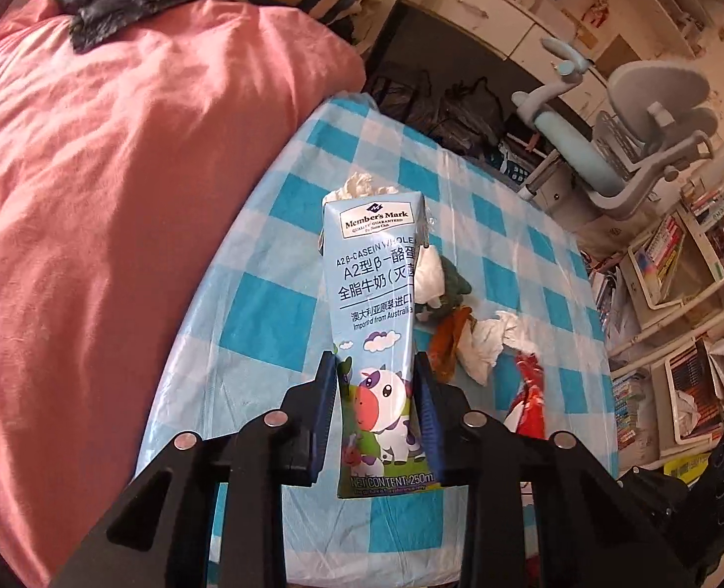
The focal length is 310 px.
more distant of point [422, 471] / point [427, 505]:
point [427, 505]
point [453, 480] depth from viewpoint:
63 millimeters
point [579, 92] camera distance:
709 millimeters
